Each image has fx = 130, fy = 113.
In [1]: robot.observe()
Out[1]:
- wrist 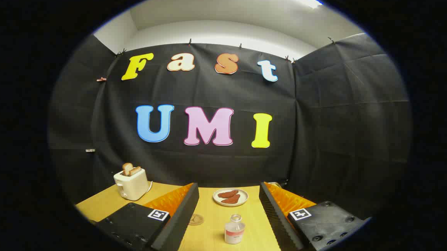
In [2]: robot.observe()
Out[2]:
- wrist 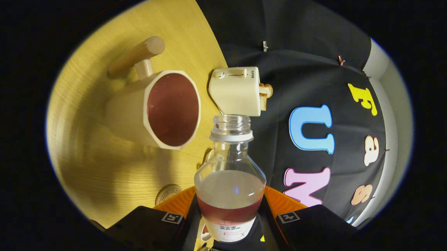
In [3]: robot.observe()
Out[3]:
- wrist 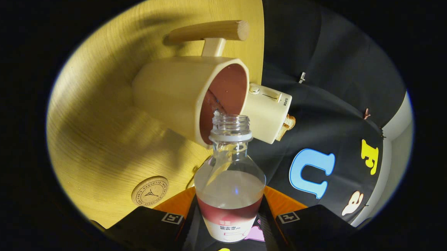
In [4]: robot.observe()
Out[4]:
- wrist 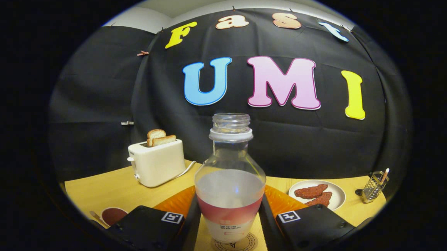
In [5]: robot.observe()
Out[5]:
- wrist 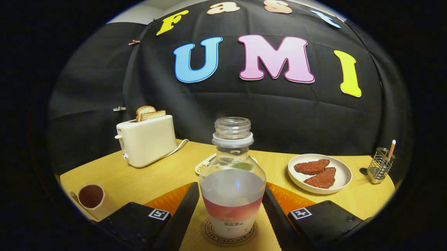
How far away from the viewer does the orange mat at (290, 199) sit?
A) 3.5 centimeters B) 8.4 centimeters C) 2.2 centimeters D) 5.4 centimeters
B
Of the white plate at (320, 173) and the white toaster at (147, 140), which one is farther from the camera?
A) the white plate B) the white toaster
B
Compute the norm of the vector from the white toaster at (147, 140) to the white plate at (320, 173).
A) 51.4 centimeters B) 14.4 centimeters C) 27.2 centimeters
A
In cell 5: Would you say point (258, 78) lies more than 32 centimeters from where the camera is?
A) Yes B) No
A
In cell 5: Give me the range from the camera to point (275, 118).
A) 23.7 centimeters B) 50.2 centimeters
B
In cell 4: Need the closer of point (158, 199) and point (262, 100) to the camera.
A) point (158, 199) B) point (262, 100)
A
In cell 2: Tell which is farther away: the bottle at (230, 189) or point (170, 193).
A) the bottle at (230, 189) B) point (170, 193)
B
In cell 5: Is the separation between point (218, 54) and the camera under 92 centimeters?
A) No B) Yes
B
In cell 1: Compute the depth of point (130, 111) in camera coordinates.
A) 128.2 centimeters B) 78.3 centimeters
B
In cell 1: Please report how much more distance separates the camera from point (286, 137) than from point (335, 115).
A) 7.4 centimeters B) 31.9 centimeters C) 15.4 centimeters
B
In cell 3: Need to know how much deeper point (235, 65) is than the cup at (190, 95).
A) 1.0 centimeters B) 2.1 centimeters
B
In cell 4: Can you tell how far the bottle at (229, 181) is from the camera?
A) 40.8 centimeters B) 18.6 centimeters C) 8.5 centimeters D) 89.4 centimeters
C
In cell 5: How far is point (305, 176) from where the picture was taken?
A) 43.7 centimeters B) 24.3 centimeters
B
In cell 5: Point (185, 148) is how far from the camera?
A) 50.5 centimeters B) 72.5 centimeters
A
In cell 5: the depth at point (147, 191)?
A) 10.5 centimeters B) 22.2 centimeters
B
